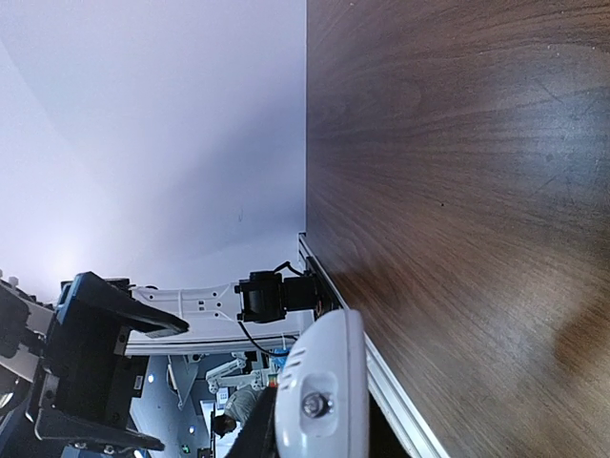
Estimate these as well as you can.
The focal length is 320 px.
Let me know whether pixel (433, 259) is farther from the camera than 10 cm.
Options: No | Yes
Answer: Yes
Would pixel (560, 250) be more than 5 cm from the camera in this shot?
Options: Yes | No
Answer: Yes
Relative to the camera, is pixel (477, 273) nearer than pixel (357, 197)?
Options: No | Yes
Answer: Yes
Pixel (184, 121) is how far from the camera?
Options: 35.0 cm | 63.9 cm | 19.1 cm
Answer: 63.9 cm
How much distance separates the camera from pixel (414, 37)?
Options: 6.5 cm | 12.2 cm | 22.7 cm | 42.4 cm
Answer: 22.7 cm
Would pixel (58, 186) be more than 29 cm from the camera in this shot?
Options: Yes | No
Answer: Yes
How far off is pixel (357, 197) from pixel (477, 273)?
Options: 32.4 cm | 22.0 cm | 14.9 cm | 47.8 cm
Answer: 22.0 cm
